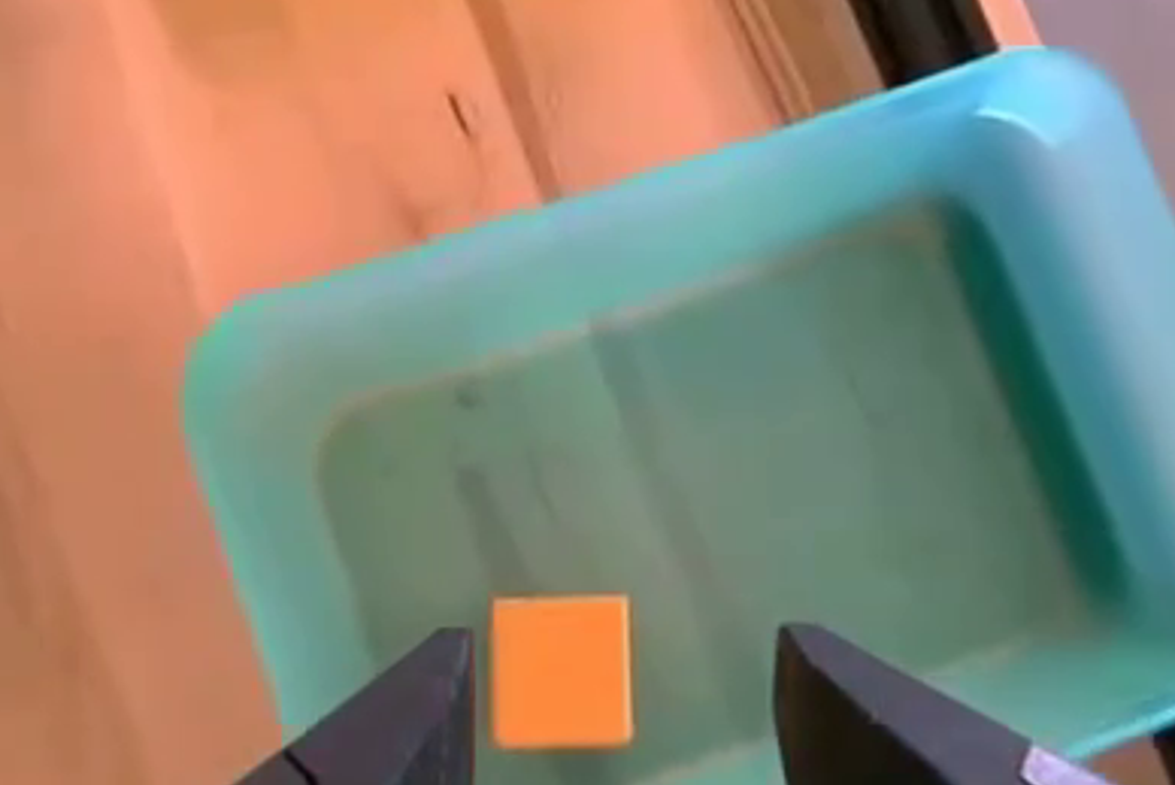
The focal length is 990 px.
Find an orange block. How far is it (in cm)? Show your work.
Location: (561, 634)
Endpoints: (561, 598), (561, 747)
Size in the image = 747 - 598 = 149 px
True size ~ 3.1 cm
Depth = focal length * true size / size in the image = 990 * 3.1 / 149 = 20.6 cm
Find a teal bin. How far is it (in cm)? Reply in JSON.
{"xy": [816, 383], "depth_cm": 24.8}
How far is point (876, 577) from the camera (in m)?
0.24
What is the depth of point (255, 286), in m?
0.24
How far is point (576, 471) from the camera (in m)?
0.24
